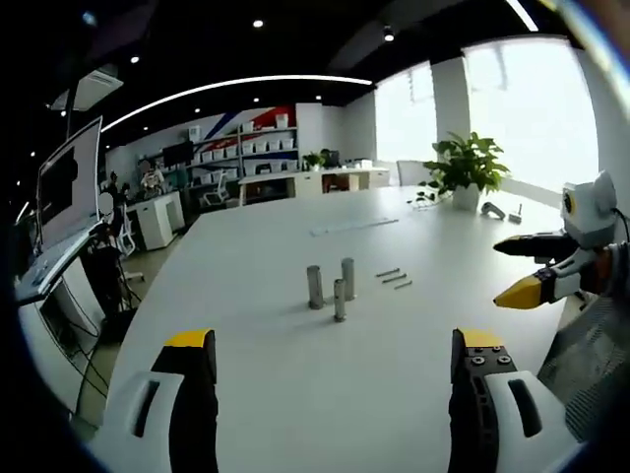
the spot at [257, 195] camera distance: 465.8 centimeters
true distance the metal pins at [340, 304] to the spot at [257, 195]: 485.8 centimeters
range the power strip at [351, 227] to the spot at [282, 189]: 459.4 centimeters
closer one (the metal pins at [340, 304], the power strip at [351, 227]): the metal pins
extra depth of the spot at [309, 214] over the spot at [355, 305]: 48.3 centimeters
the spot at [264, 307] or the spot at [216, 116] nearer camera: the spot at [264, 307]
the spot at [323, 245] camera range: 51.2 centimeters
